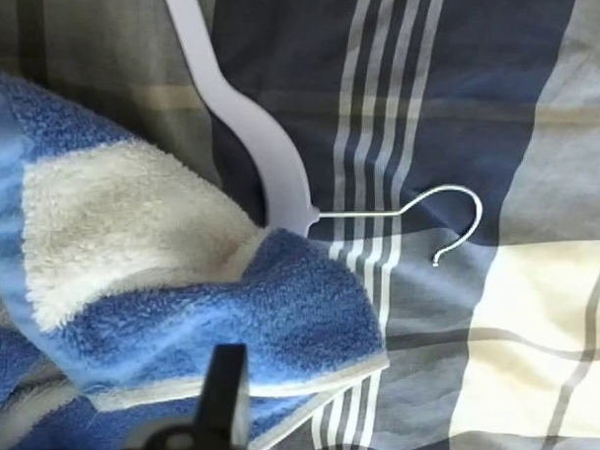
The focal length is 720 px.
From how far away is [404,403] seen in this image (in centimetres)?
42.8

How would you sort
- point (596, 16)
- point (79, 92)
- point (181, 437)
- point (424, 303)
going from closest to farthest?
1. point (181, 437)
2. point (79, 92)
3. point (596, 16)
4. point (424, 303)

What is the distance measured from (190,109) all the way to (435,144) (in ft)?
0.387

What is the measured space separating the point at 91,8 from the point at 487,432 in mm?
352

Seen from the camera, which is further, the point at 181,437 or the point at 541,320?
the point at 541,320

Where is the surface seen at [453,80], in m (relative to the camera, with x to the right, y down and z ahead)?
(0.069, -0.064, 0.328)

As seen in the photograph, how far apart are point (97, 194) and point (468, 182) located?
7.98 inches

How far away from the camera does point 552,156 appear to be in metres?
0.364

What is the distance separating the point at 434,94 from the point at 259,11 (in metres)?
0.089

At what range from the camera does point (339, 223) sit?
349 mm

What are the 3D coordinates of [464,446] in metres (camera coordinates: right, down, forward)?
(0.107, 0.145, 0.464)

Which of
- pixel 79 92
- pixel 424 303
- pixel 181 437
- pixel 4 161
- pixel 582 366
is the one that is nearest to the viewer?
pixel 181 437

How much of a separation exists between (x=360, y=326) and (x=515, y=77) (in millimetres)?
171

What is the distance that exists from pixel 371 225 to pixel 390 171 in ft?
0.097

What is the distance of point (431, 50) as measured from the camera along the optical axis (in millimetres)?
319

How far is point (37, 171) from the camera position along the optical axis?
0.679ft

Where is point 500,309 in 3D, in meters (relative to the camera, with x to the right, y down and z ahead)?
(0.116, 0.049, 0.413)

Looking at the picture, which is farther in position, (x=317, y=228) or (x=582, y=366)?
(x=582, y=366)

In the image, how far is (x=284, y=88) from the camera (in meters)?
0.309

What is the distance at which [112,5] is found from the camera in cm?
27.0

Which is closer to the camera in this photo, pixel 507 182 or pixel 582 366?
pixel 507 182

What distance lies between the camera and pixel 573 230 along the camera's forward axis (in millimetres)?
394

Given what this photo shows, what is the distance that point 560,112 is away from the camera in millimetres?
353
